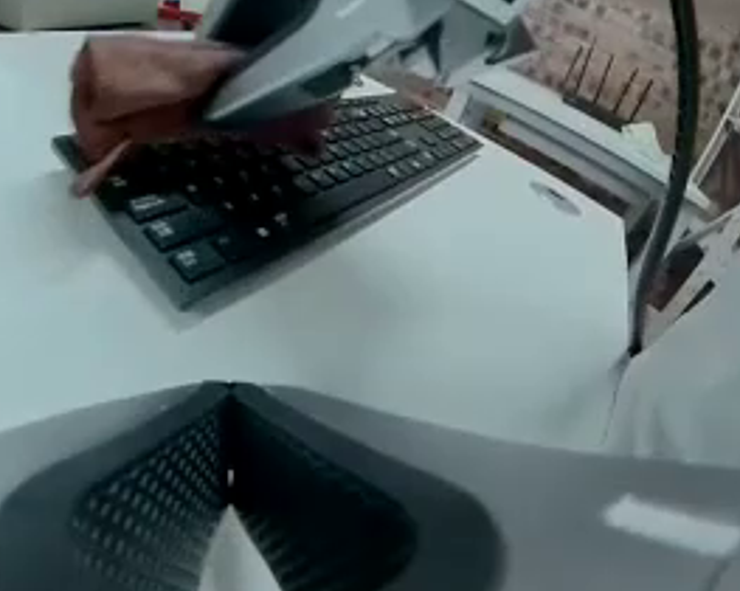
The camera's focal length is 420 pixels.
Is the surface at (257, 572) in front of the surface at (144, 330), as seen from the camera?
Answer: Yes.
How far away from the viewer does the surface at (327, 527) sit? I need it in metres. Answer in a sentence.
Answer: It's 0.086 meters away.
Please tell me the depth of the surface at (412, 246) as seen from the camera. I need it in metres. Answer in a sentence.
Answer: The surface at (412, 246) sits about 0.277 meters away.
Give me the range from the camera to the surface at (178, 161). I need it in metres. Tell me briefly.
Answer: Roughly 0.201 meters from the viewpoint.
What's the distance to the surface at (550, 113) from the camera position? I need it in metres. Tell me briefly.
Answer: About 1.253 meters from the camera.
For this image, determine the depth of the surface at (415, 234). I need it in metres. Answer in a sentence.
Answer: That's 0.290 meters.
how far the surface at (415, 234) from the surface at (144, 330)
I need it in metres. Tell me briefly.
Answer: Estimated: 0.190 meters.
